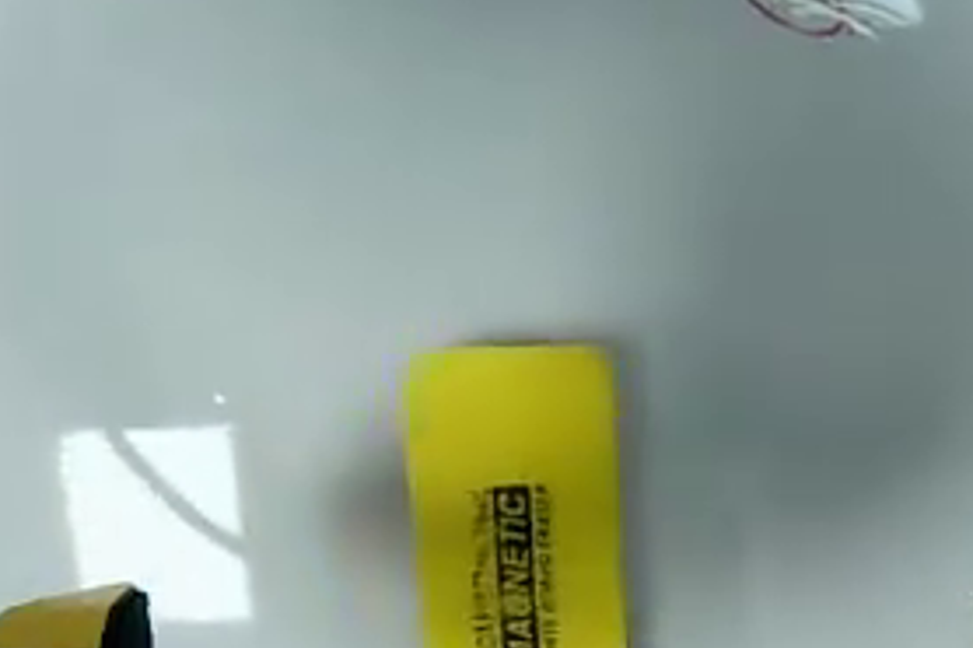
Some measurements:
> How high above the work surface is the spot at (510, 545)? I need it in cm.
Its height is 2.6 centimeters.
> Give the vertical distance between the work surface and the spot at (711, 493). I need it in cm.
Its height is 0.0 centimeters.
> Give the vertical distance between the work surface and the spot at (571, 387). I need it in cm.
Its height is 2.5 centimeters.
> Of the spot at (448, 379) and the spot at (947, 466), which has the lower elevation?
It's the spot at (947, 466).
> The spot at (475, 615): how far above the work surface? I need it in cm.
It's 2.6 centimeters up.
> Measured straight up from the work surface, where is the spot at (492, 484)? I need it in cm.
It's 2.5 centimeters up.
